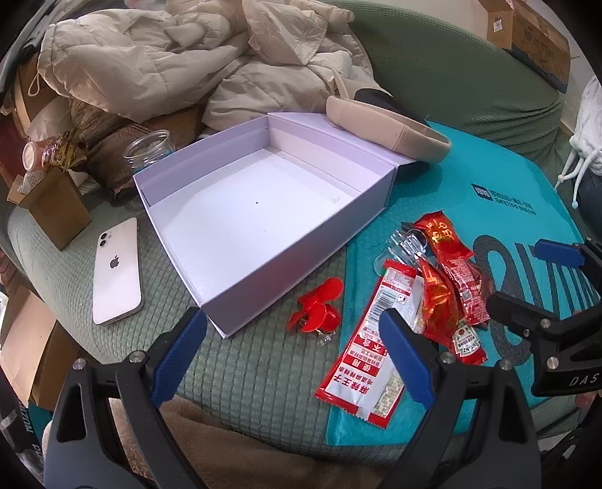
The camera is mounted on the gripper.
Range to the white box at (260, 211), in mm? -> 258 mm
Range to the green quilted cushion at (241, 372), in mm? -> 153 mm
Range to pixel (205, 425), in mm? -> 118 mm
